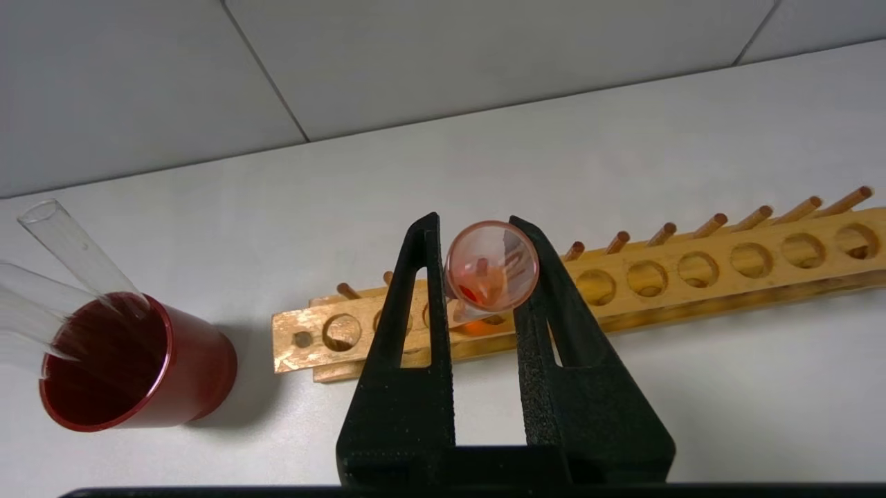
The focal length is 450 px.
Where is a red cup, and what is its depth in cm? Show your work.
Pixel: (118, 395)
Edges: (134, 317), (141, 426)
Span in pixels = sqrt((141 - 134)**2 + (426 - 317)**2) = 109 px
Physical span ~ 6.7 cm
Depth = focal length * physical span / span in pixels = 450 * 6.7 / 109 = 27.7 cm
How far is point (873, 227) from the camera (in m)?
0.258
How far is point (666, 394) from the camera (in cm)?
31.4
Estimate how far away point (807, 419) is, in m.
0.300
